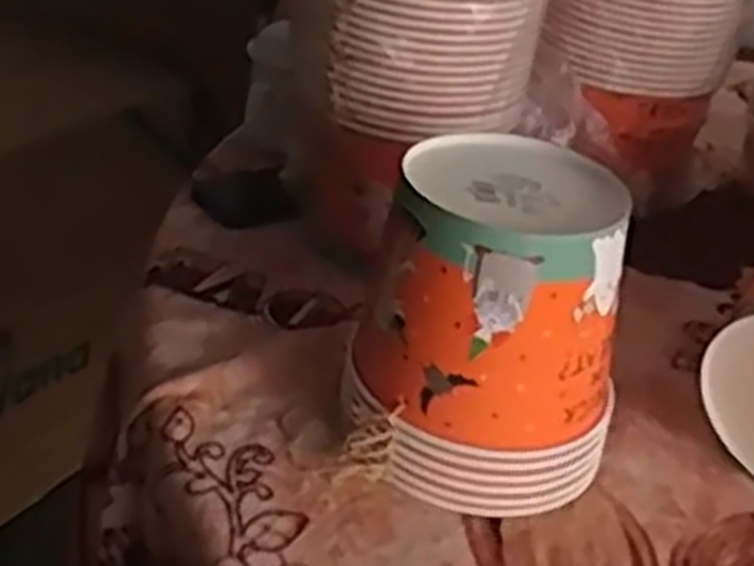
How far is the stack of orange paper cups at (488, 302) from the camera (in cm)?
64.9
